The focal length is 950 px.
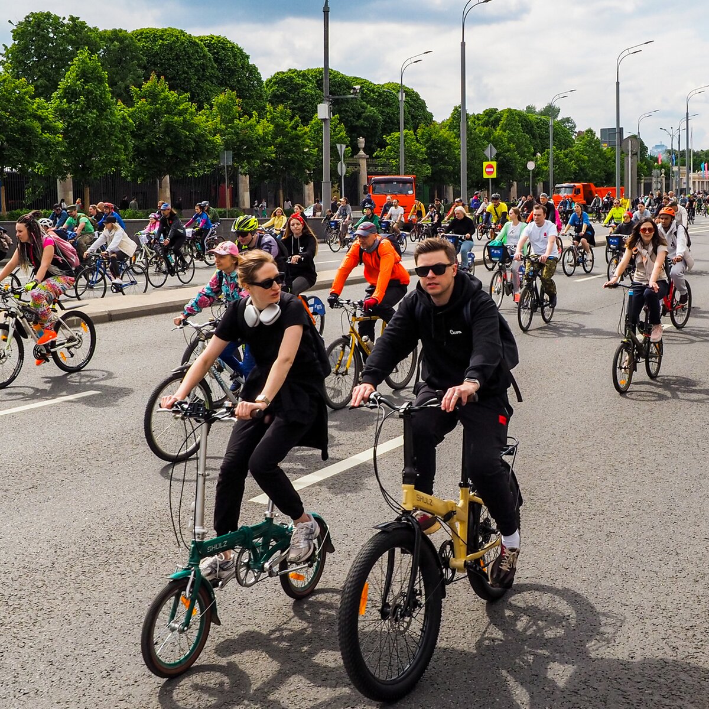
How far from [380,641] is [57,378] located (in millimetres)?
7305

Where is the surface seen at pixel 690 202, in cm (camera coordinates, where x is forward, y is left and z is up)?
(5756, -2044, 924)

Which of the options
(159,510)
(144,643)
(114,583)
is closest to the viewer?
(144,643)

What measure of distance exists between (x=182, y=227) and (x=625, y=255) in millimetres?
12795

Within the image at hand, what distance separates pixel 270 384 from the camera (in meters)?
4.00

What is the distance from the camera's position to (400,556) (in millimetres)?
3494

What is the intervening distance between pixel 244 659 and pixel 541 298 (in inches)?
417

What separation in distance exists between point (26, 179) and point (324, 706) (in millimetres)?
40719

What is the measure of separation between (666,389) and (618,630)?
5595 millimetres

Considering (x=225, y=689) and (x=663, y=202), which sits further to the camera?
(x=663, y=202)

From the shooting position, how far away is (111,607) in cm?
428

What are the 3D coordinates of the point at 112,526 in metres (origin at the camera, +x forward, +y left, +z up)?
(5.34, 1.36, -0.97)

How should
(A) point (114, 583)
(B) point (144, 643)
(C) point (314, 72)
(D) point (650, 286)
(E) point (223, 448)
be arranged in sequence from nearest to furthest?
(B) point (144, 643)
(A) point (114, 583)
(E) point (223, 448)
(D) point (650, 286)
(C) point (314, 72)

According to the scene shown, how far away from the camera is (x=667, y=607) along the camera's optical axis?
167 inches

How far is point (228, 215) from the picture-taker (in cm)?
4294

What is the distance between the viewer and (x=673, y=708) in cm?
339

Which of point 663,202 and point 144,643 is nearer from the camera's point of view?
point 144,643

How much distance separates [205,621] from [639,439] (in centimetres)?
451

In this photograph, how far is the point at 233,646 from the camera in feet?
12.8

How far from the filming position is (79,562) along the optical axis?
4812mm

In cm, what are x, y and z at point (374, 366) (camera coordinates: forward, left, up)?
(401, -8, -5)

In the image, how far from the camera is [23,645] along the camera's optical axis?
392 cm
